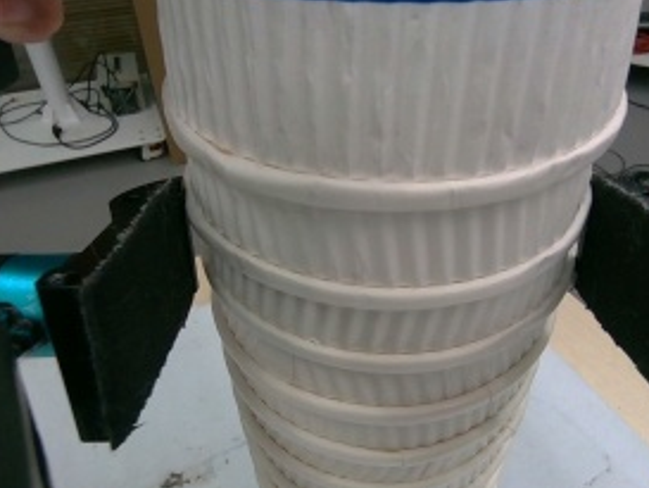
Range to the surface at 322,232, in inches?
The depth is 2.9 inches.
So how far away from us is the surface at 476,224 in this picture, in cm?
It's about 7.1 centimeters away.
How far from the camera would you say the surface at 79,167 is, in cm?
Somewhere near 188.6 centimeters.
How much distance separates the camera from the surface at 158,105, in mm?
2003 millimeters, roughly.
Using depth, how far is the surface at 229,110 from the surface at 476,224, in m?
That's roughly 0.037 meters.
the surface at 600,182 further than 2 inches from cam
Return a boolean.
True
